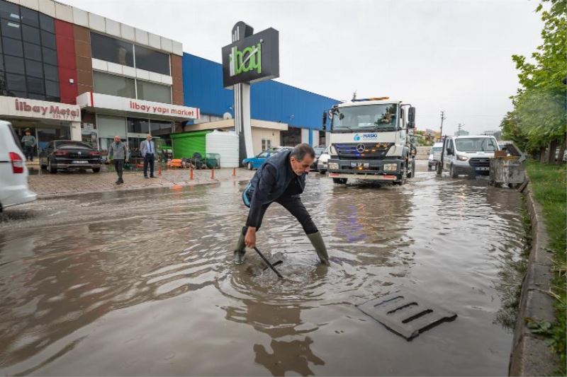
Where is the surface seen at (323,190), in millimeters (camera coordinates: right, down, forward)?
(1351, 72, 10828)

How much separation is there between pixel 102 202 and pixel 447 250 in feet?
26.9

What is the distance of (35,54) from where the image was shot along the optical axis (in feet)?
62.2

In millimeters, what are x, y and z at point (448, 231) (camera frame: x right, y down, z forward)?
(2711, 708, 5258)

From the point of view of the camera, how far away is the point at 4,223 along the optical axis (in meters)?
6.19

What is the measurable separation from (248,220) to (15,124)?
21.8 m

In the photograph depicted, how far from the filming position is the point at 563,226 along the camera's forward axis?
427 centimetres

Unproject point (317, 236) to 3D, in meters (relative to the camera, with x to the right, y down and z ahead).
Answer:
(0.41, 0.57, 3.82)

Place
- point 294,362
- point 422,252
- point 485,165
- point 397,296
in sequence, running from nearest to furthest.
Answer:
point 294,362 → point 397,296 → point 422,252 → point 485,165

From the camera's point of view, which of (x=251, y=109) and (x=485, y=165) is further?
(x=251, y=109)

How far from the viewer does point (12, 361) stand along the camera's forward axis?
6.94ft

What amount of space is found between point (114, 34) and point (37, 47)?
4.59 m

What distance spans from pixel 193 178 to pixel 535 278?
1371cm

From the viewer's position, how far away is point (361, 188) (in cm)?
1135

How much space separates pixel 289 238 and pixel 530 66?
15.4 meters

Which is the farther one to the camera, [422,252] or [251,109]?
[251,109]

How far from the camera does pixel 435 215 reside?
6.57 m

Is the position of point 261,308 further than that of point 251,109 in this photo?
No

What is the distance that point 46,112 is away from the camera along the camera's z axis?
17.3 meters

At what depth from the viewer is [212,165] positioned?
21828 millimetres

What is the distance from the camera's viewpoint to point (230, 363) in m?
2.05

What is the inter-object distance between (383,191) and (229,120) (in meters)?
17.1

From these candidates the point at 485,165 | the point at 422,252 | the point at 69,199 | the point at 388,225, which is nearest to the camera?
the point at 422,252
